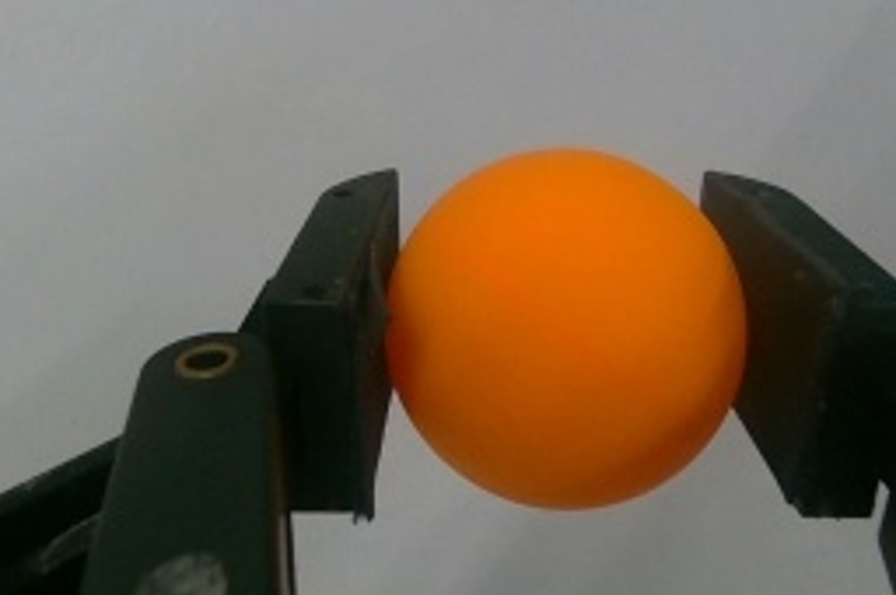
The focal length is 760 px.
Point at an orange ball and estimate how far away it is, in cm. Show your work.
Position in the image: (568, 337)
Opposite edges: (390, 329), (743, 329)
Apparent span = 743 - 390 = 353 px
True span ~ 4.1 cm
Depth = focal length * true span / apparent span = 760 * 4.1 / 353 = 8.8 cm
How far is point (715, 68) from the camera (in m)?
0.257
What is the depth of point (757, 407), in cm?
8.9
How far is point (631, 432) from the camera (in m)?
0.082
